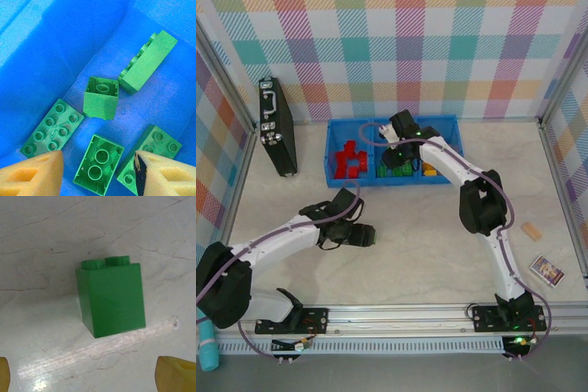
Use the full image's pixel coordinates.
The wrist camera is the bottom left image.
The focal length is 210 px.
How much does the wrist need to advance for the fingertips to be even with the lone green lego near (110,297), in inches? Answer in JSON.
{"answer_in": 1.4}
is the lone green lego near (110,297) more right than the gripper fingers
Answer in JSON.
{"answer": true}
